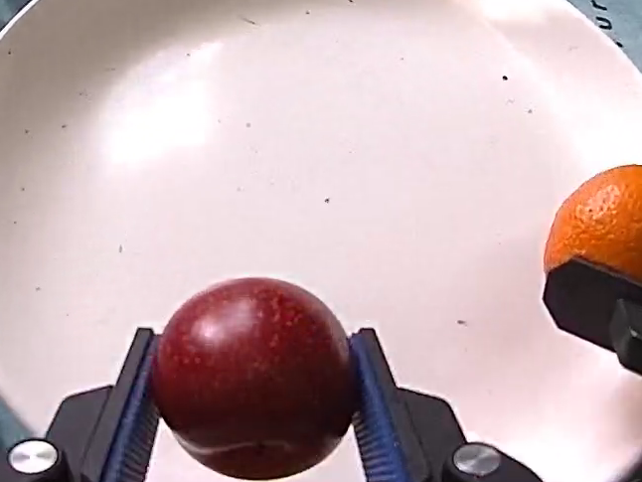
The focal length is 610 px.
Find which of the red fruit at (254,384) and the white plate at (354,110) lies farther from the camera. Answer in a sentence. The white plate is deeper.
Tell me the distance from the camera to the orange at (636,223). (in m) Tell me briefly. 0.116 metres.
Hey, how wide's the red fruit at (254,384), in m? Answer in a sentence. It's about 0.036 metres across.
